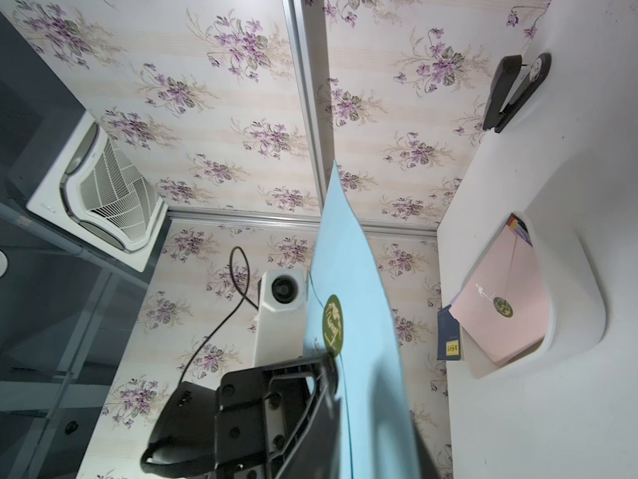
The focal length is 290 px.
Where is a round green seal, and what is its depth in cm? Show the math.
Pixel: (333, 325)
Opposite edges: (332, 294), (332, 355)
Size in the image = 355 − 294 = 61 px
True size ≈ 3.4 cm
Distance = focal length × true size / size in the image = 290 × 3.4 / 61 = 16.2 cm
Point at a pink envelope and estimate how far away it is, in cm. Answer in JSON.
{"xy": [507, 305], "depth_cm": 36.8}
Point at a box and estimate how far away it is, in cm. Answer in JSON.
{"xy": [582, 305], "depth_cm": 27.5}
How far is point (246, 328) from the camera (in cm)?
88.4
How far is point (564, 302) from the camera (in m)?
0.272
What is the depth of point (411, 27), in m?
0.503
